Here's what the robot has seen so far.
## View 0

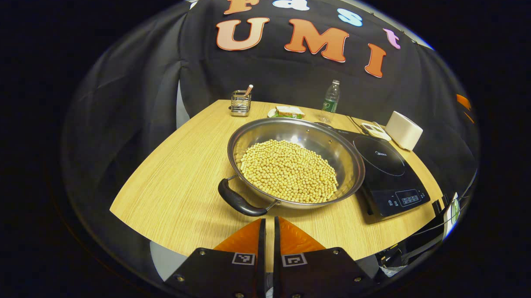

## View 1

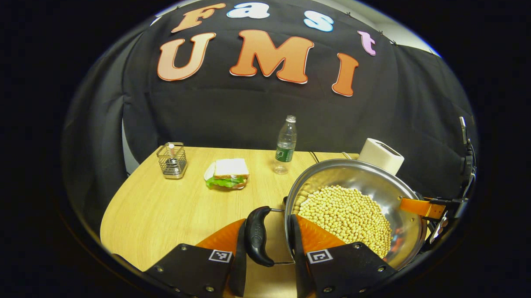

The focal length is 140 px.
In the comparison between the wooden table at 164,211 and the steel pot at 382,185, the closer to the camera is the steel pot.
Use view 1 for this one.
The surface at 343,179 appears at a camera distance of 24.1cm.
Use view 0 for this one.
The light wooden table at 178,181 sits 25.0cm from the camera.
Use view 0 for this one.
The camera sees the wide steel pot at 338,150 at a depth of 30.1cm.
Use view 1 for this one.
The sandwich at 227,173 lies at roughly 39.8cm from the camera.
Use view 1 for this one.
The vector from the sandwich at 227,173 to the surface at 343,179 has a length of 31.3cm.
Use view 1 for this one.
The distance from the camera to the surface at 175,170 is 37.1cm.
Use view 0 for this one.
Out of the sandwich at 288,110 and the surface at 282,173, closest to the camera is the surface at 282,173.
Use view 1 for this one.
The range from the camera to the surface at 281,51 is 46.4cm.
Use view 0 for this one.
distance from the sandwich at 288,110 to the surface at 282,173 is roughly 33.8cm
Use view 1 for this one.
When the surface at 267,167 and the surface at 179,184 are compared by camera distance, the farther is the surface at 267,167.
